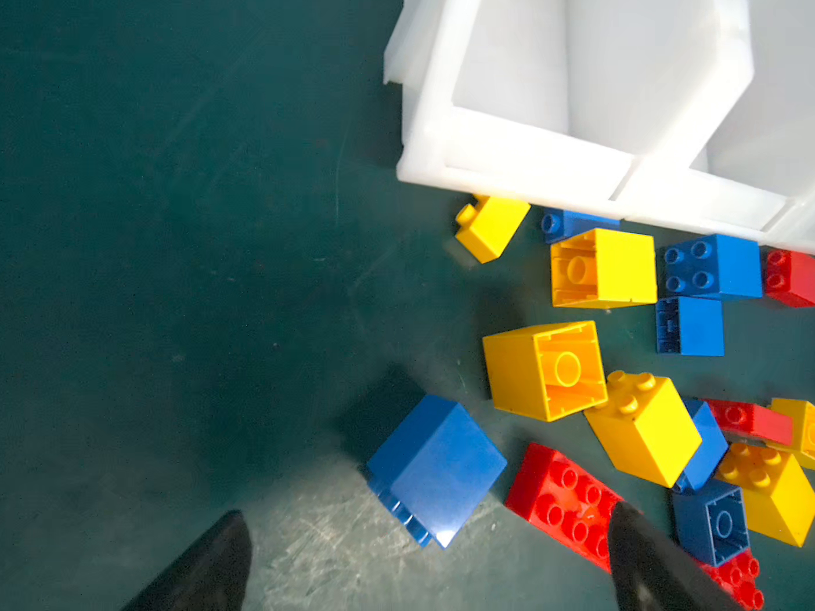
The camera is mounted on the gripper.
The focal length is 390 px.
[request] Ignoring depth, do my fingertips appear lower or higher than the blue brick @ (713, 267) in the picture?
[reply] lower
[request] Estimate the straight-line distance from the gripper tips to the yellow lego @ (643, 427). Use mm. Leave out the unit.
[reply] 133
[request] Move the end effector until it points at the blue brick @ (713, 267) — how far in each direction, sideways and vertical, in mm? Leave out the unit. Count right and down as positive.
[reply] 160, -2
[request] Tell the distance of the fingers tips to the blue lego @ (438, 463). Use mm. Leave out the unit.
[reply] 48
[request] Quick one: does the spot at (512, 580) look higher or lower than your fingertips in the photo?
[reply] lower
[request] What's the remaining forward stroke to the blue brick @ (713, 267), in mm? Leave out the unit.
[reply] 134
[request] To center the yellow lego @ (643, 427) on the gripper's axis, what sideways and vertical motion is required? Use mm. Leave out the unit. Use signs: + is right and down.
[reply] 102, 46
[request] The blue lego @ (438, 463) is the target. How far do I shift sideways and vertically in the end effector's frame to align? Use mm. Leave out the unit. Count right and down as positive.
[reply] 5, 28
